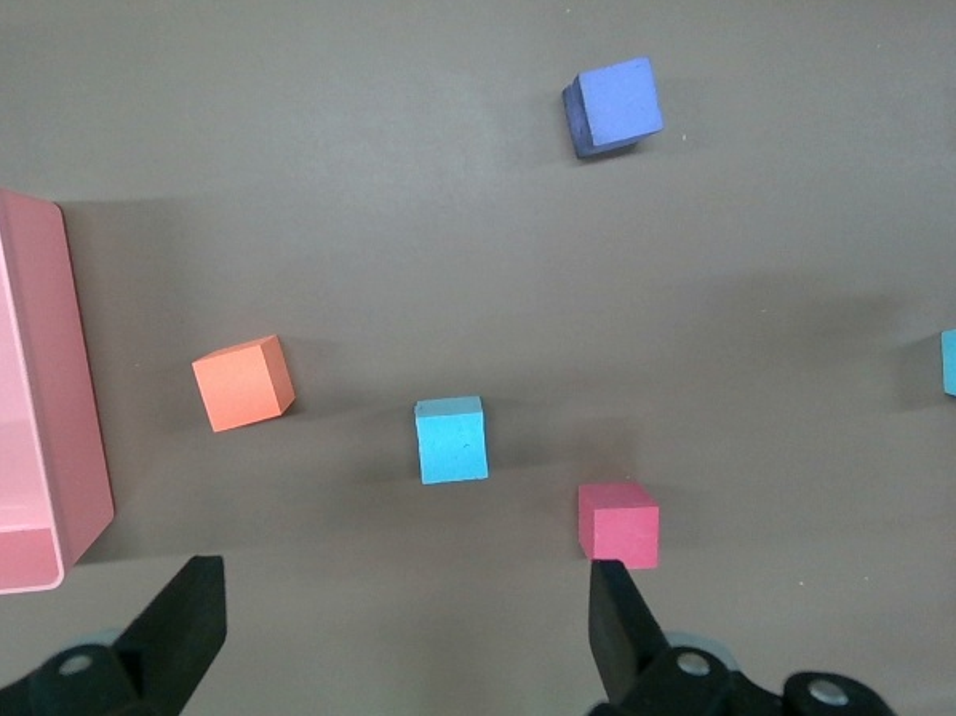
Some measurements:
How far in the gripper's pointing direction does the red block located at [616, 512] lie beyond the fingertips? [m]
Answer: 0.373 meters
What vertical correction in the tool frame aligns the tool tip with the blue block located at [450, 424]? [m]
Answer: 0.041 meters down
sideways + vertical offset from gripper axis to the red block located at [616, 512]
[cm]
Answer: 15.7 centimeters right / 12.4 centimeters down
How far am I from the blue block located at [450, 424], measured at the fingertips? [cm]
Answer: 36.1 centimeters
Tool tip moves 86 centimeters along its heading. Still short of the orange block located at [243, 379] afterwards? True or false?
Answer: false
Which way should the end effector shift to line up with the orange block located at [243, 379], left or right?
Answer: left
